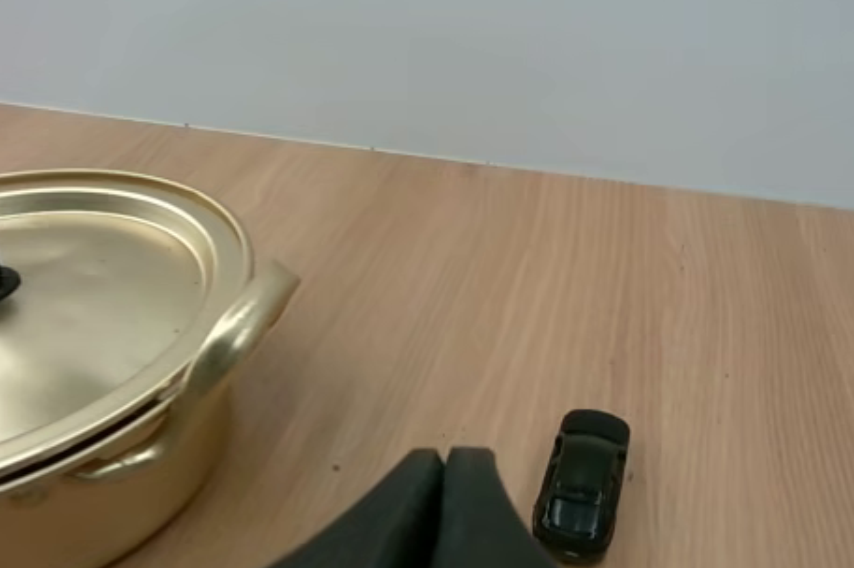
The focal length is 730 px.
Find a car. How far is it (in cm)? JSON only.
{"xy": [583, 509], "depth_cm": 24.0}
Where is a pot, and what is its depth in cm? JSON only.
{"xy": [70, 445], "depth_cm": 18.4}
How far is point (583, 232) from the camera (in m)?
0.424
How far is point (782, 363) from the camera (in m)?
0.337
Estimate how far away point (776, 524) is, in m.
0.263
